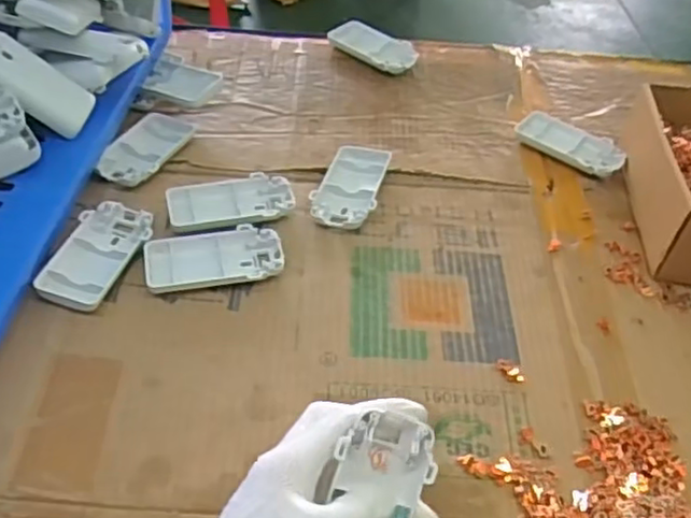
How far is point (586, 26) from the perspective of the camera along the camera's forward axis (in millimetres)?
2075

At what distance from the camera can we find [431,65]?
2.368 ft

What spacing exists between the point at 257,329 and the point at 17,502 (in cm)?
17.3

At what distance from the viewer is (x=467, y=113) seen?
0.666 meters

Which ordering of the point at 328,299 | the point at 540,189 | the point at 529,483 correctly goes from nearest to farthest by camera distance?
the point at 529,483, the point at 328,299, the point at 540,189

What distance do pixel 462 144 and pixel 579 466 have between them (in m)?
0.311

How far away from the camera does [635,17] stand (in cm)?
217.0

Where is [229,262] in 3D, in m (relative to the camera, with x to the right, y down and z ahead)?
(-0.082, 0.003, 0.504)

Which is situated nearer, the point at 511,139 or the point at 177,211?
the point at 177,211

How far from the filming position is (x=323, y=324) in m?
0.480

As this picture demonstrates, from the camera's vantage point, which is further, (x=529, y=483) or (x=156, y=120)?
(x=156, y=120)

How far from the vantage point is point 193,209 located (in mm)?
533

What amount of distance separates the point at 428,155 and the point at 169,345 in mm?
280

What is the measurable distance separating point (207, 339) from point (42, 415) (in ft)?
0.355

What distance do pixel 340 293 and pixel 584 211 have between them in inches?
8.86

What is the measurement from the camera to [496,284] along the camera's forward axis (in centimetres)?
51.6

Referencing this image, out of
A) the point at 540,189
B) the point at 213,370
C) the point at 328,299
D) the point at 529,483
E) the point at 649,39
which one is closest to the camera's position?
the point at 529,483

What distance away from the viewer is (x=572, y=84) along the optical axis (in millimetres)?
713

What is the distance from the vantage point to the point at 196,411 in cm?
43.0

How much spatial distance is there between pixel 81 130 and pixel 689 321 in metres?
0.470

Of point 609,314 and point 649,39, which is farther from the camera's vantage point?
point 649,39

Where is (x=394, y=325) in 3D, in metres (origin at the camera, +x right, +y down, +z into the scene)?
(0.033, 0.045, 0.482)

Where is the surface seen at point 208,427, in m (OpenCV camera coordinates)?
(-0.082, 0.101, 0.423)
